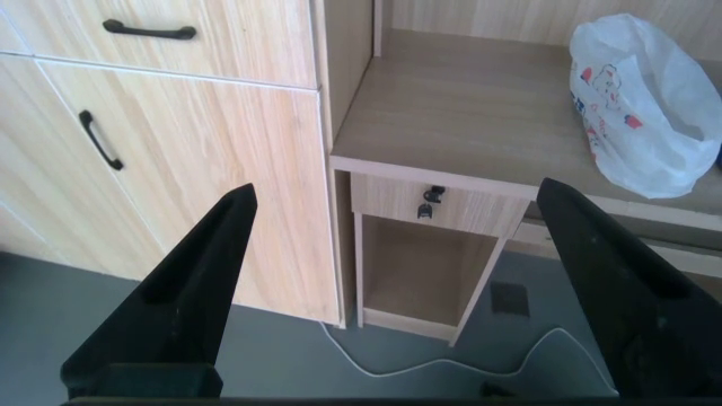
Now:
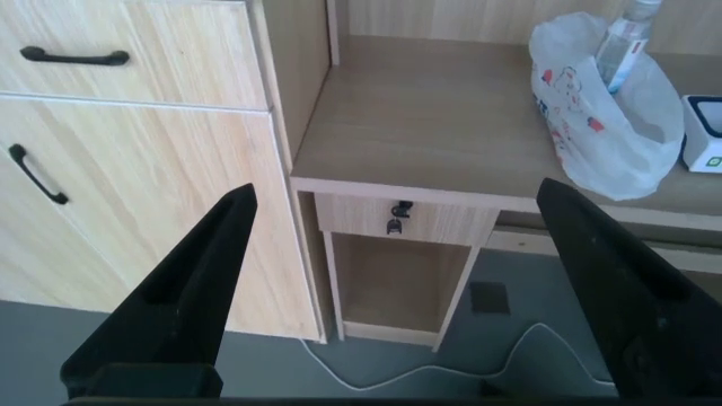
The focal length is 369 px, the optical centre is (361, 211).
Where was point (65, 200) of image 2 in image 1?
[121, 166]
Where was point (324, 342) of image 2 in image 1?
[343, 327]
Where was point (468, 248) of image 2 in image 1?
[495, 239]
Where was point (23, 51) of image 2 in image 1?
[104, 23]
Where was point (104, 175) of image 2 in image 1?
[158, 144]
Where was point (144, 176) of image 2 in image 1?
[195, 147]
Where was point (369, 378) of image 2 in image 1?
[385, 365]
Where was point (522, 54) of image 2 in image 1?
[562, 55]
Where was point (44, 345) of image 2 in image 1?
[84, 306]
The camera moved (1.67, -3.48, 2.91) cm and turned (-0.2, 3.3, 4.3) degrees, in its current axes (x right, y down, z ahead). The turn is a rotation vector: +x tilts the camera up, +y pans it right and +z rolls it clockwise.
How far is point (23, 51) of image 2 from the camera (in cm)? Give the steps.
Same point in image 1: (104, 23)
Lens distortion: too large to triangulate
Depth by eye ~ 44.0 cm
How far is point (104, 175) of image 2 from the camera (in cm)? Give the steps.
Same point in image 1: (158, 144)
Lens distortion: small
Corrected for the turn = (158, 144) rotated by (0.2, -3.3, -4.3) degrees = (125, 157)
Parallax in x = 125 - 104 = 21 px
Pixels from centre = 125 - 361 = -236 px
Depth = (focal length * move right - pixels from centre * move ahead) / parallax = (369 * 1.67 - (-236) * 2.91) / 21 = (616.23 - (-686.76)) / 21 = 1302.99 / 21 = 62.0 cm
